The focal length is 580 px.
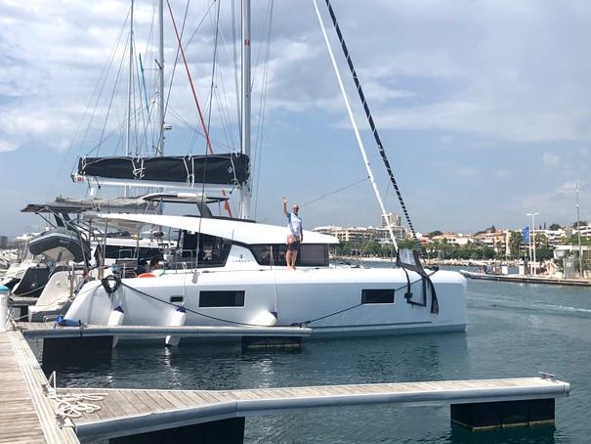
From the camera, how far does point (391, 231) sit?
57.9 ft

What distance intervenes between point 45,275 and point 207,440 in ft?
55.7

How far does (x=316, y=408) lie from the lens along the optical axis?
8414 mm

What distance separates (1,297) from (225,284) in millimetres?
5416

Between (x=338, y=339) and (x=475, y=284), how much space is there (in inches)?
1857

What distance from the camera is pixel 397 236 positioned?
70.6 ft

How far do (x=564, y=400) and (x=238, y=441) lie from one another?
701 centimetres

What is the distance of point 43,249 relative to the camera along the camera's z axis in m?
18.4

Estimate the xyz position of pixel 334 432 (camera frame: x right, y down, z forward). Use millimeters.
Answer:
(627, 3400, 9514)

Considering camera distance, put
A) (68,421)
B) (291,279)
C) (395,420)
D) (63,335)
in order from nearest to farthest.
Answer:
(68,421) < (395,420) < (63,335) < (291,279)

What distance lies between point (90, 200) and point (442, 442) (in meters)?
13.1

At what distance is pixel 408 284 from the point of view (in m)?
17.7

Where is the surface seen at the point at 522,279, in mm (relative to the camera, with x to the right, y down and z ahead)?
(25444, 6425, 66448)

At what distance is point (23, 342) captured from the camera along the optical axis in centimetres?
1082

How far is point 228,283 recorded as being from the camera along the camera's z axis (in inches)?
611

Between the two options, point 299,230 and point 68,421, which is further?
point 299,230

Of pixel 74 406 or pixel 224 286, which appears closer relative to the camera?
pixel 74 406

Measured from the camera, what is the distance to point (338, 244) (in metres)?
17.9

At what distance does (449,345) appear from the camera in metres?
17.3

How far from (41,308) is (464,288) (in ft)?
42.4

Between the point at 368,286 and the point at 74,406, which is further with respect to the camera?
the point at 368,286

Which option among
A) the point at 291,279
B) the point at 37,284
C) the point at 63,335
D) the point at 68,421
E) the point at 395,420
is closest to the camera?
the point at 68,421

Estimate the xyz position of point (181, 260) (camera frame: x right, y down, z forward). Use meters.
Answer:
(-3.28, 1.11, 16.70)
